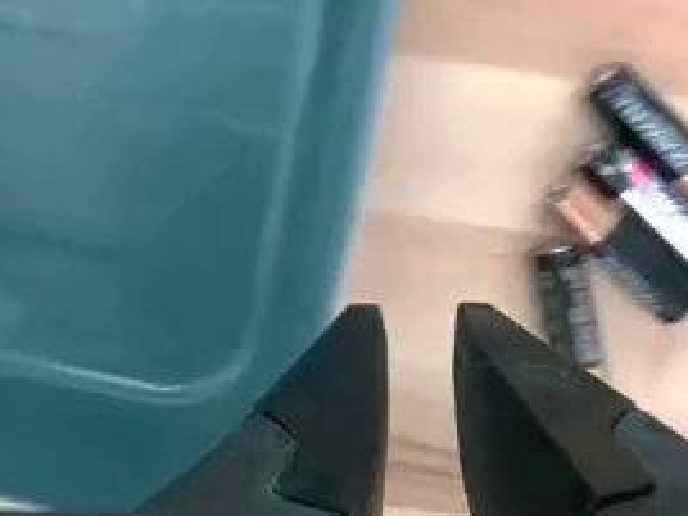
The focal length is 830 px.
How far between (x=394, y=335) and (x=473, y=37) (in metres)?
0.087

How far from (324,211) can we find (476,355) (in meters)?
0.129

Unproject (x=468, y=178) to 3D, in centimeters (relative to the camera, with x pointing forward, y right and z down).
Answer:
(23.3, 3.5, -2.2)

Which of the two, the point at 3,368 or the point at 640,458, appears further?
the point at 3,368

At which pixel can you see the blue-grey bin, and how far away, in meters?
[119, 119], 0.226 meters

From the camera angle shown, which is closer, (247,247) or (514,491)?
(514,491)

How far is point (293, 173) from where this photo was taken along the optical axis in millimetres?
227

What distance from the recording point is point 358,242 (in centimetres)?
23.6

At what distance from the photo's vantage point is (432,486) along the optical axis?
0.252 meters

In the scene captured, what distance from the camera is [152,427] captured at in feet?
0.773

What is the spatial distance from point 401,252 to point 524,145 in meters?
0.046

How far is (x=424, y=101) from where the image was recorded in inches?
9.00

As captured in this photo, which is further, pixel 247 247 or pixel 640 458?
pixel 247 247

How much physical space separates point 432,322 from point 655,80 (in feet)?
0.299

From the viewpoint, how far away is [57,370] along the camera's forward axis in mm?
239

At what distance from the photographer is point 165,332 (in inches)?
9.33

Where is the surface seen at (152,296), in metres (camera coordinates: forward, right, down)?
(0.235, -0.054, 0.011)

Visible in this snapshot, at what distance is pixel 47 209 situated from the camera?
0.756ft
